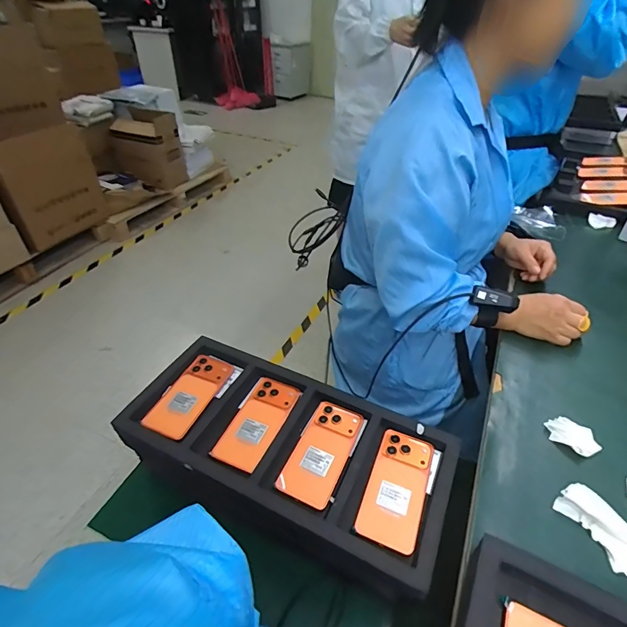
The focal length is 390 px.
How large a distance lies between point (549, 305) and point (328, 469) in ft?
1.45

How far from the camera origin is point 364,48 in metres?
1.25

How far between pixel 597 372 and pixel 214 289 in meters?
1.89

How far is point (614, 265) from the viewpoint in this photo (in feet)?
2.93

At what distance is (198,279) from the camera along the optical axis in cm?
219.3

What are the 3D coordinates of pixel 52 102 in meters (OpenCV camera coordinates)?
(-1.117, -0.901, 1.681)

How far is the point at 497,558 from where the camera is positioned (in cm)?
39.1

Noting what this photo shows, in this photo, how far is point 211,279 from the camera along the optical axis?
2221 millimetres

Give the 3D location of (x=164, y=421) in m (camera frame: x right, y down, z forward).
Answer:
(-0.226, 0.164, 0.597)

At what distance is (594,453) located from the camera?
1.676 ft

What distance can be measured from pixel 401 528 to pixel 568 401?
1.025 ft

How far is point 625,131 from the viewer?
146.4 cm

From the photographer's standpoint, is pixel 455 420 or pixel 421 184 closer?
pixel 421 184

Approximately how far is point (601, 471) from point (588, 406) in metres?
0.11

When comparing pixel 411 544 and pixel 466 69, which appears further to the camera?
pixel 466 69

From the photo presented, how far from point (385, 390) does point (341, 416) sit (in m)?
0.28

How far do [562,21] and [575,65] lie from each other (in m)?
0.37

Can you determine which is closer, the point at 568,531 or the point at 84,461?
the point at 568,531

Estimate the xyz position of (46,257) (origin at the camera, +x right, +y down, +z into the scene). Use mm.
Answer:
(-1274, -265, 1878)

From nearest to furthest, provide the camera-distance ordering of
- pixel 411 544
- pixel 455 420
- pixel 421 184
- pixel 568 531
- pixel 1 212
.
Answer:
pixel 568 531 < pixel 411 544 < pixel 421 184 < pixel 455 420 < pixel 1 212

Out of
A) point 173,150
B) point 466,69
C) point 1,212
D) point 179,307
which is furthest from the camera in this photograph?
point 173,150

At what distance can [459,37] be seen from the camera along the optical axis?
0.61 metres

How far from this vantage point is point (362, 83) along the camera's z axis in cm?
142.7
